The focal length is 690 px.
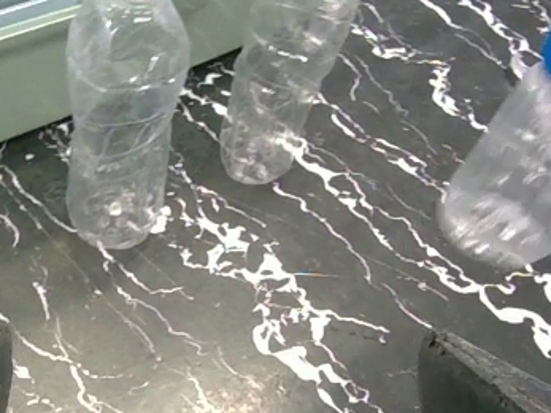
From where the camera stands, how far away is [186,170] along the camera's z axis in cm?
50.1

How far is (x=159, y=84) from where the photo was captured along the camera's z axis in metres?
0.342

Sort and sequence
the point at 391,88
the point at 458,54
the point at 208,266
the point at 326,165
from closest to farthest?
the point at 208,266 < the point at 326,165 < the point at 391,88 < the point at 458,54

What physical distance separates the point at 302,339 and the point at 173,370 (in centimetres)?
8.7

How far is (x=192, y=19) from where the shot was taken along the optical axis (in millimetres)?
498

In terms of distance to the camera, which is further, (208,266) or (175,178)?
(175,178)

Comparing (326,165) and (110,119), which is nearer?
(110,119)

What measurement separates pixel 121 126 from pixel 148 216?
99 mm

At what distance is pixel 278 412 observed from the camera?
1.332ft

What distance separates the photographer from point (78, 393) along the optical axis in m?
0.383

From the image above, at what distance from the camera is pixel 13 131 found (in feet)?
1.524

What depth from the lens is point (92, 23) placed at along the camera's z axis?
1.046 feet

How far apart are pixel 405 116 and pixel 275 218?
16.6cm

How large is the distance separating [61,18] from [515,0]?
500 mm

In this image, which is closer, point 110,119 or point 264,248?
point 110,119

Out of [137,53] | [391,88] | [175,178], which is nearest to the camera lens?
[137,53]

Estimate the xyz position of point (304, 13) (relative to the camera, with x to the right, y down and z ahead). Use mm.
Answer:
(15, -109, 403)

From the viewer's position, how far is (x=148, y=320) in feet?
1.385

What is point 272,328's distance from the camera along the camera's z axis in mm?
439

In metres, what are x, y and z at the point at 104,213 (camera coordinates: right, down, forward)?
(-0.105, 0.005, 0.414)

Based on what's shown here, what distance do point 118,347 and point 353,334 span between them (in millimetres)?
152

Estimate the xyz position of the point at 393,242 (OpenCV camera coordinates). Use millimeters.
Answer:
(84, 27, 505)

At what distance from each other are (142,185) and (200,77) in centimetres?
18.4
